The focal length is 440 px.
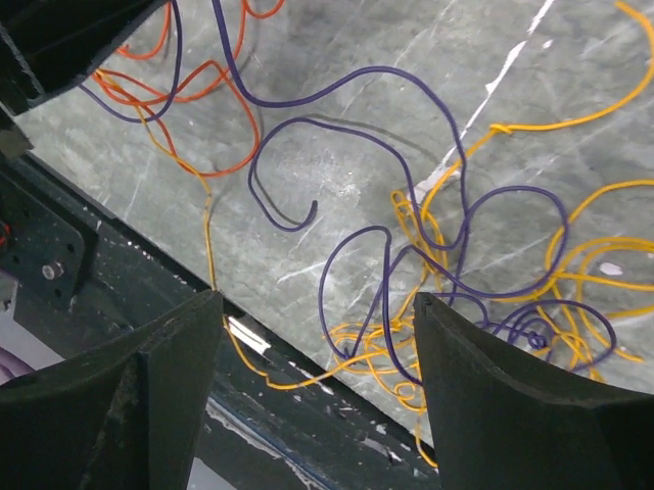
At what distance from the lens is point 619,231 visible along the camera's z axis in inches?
7.12

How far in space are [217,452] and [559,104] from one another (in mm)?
289

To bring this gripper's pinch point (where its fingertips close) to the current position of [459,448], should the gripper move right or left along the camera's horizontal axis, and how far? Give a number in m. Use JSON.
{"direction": "right", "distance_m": 0.031}

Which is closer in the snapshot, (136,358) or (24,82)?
(136,358)

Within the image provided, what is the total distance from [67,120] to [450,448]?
27.9 centimetres

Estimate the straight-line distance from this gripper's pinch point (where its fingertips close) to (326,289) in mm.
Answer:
90

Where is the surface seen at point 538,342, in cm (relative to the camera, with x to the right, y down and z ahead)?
(9.9, 4.6, 20.6)

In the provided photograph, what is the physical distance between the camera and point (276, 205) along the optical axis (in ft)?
0.770

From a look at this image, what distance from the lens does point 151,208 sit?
0.873 ft

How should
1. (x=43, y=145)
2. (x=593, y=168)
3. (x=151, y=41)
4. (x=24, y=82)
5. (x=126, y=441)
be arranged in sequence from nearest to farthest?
(x=126, y=441)
(x=24, y=82)
(x=593, y=168)
(x=151, y=41)
(x=43, y=145)

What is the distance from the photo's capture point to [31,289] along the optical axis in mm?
313

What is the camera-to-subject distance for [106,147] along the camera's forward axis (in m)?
0.264

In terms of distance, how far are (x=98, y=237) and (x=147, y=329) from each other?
21.0 centimetres

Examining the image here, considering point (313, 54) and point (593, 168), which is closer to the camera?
point (593, 168)

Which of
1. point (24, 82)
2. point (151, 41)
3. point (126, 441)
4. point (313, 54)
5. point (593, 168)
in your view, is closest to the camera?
point (126, 441)

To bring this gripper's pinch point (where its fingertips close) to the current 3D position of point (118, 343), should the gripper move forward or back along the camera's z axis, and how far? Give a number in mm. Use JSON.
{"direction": "back", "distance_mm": 52}

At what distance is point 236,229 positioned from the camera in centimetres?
24.8

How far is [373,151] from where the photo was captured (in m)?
0.208

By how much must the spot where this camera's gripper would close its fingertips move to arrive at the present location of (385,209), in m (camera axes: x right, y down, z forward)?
(0.032, -0.035, 0.065)

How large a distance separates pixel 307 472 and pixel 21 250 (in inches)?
9.51

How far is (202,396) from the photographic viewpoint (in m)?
0.123

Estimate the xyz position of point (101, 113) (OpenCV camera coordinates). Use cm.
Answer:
(-13.2, -7.7, 25.8)

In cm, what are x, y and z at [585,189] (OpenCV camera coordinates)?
(10.7, -2.3, 18.1)

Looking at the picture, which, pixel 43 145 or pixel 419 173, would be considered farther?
pixel 43 145

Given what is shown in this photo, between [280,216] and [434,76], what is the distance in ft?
0.337

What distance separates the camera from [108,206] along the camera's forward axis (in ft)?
0.911

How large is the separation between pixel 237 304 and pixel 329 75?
0.139 m
